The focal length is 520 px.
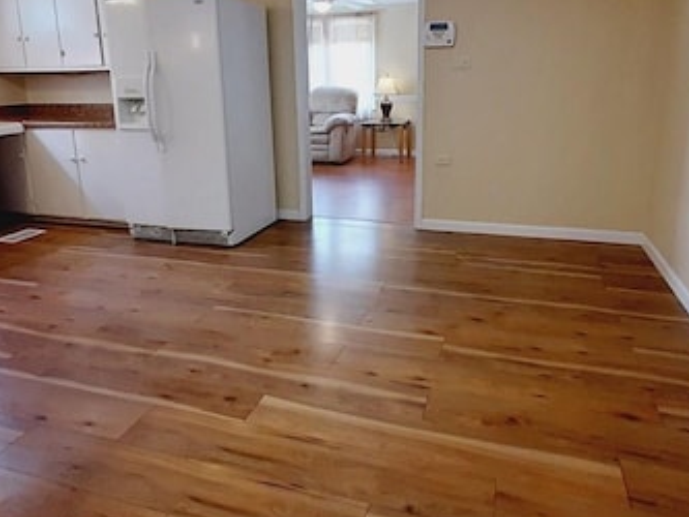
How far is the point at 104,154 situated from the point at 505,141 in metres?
3.21

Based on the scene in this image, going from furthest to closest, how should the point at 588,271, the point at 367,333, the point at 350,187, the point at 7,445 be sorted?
the point at 350,187
the point at 588,271
the point at 367,333
the point at 7,445

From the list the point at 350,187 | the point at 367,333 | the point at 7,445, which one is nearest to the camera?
the point at 7,445

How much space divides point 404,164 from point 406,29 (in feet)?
7.15

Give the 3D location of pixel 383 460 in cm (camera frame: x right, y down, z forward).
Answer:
(14, 65, 188)

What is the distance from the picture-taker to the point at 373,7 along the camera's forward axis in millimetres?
7404

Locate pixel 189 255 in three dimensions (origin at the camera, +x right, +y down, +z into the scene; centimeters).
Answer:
(-112, -6, 383)

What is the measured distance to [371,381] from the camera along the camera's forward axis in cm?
229

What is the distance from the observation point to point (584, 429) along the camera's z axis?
1.98 metres

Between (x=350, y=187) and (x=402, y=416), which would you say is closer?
(x=402, y=416)

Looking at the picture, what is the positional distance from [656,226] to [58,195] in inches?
185

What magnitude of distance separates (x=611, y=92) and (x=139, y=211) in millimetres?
3666

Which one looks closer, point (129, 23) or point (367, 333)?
point (367, 333)

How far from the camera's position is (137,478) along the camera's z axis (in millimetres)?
1844

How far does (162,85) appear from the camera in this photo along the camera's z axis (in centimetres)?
362

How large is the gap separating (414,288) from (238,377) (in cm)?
123

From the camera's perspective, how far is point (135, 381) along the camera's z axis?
7.71 feet

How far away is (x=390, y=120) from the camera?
7476mm

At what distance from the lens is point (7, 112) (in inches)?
189

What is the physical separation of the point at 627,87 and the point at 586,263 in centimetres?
125

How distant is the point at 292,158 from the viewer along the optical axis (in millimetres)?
4461

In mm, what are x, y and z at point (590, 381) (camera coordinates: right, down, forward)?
(1025, 483, 2236)

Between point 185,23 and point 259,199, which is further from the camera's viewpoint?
point 259,199
